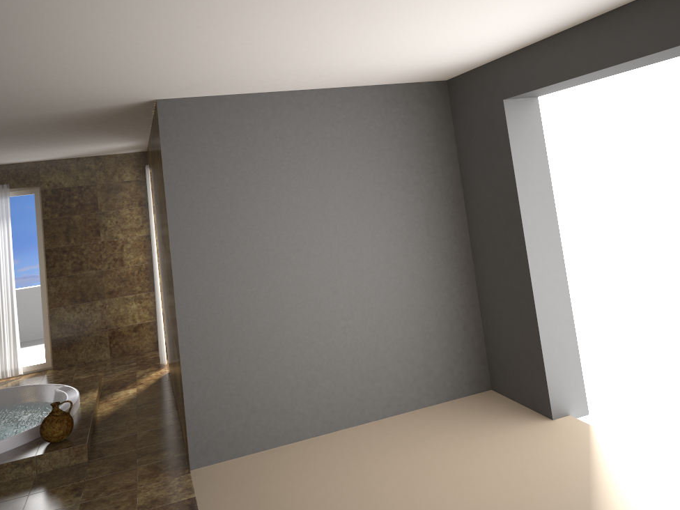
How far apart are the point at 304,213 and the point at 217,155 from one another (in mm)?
777

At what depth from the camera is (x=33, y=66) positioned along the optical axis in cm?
284

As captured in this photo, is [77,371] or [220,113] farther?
[77,371]

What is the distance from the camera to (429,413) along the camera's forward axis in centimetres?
481

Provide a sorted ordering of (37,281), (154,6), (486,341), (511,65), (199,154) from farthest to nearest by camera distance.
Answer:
(37,281), (486,341), (199,154), (511,65), (154,6)

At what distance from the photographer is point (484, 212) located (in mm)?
4694

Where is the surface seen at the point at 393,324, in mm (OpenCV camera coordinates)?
(406, 507, 4808)

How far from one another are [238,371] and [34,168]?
4.58 metres

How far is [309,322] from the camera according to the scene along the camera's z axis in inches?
181

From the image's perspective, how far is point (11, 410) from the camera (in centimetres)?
597

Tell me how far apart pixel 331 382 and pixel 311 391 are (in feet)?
0.53

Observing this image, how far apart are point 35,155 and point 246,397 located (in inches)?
162

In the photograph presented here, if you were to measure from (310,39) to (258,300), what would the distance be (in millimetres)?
2113

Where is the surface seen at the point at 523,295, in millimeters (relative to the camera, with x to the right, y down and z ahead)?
(1300, 275, 4430)

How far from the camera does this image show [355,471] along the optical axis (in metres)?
4.07

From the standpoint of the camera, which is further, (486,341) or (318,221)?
(486,341)

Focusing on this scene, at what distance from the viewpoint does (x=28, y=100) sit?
3.64m

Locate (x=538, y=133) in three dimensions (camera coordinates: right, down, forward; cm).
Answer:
(144, -87, 427)

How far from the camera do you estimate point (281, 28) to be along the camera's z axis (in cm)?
268

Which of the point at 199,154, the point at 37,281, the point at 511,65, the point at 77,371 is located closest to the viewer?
the point at 511,65

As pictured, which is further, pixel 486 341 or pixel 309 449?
pixel 486 341

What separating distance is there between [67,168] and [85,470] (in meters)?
4.12

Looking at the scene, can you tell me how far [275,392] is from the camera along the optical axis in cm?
455
